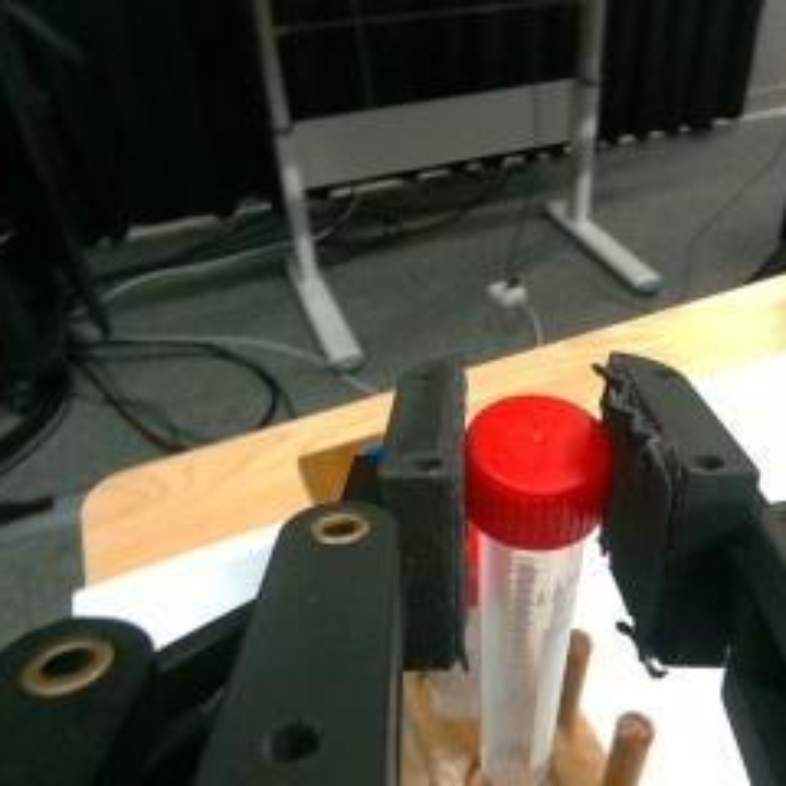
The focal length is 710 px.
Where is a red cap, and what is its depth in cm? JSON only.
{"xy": [538, 453], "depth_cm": 9.2}
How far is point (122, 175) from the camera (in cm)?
180.1
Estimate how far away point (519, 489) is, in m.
0.087
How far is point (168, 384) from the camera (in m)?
1.431
